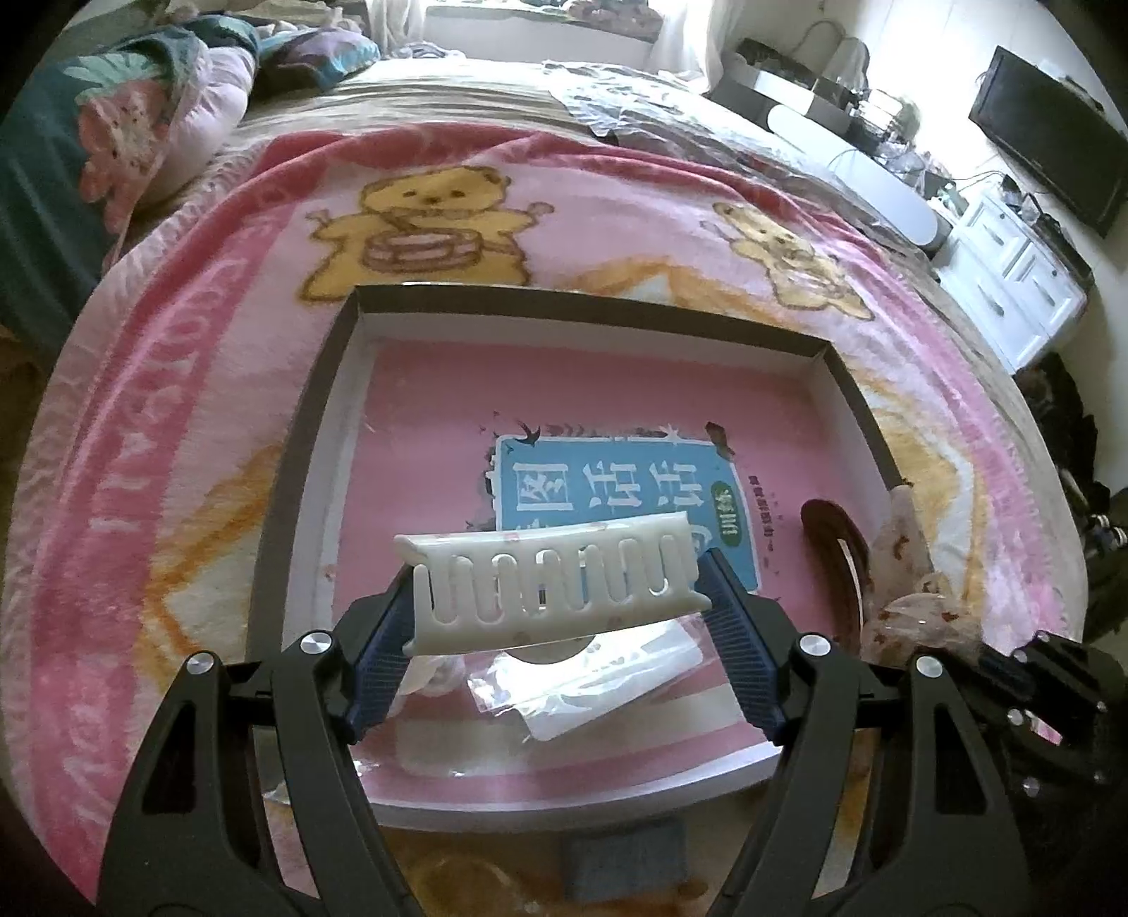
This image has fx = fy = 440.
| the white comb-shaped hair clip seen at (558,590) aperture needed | 1.0 in. |
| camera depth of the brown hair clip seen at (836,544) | 7.3 in. |
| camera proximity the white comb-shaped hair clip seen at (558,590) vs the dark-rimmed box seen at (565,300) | The white comb-shaped hair clip. |
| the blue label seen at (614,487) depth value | 7.8 in. |
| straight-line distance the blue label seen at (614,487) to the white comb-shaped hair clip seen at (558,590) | 4.3 in. |
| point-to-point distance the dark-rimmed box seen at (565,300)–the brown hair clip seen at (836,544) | 7.5 in. |
